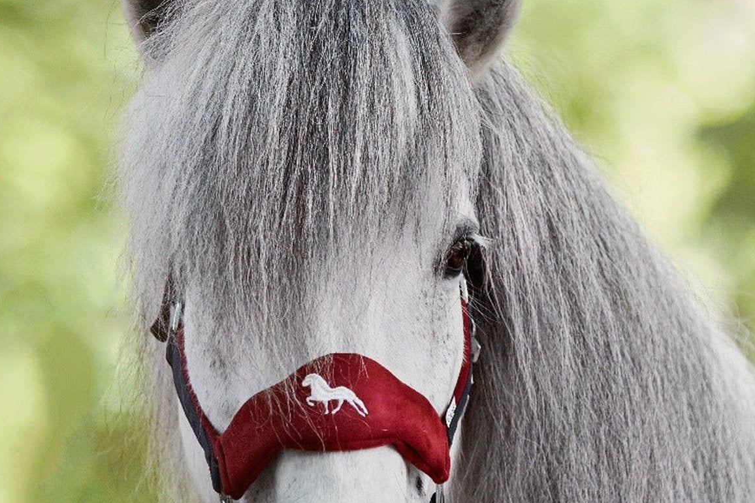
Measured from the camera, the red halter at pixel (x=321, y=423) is 45 inches away.
